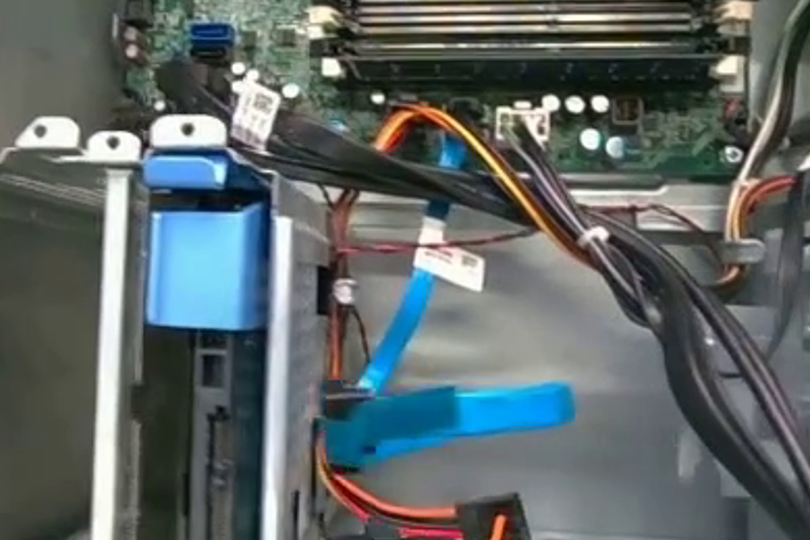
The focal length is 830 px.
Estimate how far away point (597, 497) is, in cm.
32.2
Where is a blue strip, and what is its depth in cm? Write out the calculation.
Position in the image: (387, 428)
Edge pixels: (442, 387), (453, 438)
Span in the image = √((453 - 442)² + (438 - 387)²) = 52 px
True span ≈ 1.3 cm
Depth = focal length · true span / span in the image = 830 · 1.3 / 52 = 20.8 cm
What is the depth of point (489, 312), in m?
0.33
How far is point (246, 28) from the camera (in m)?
0.33
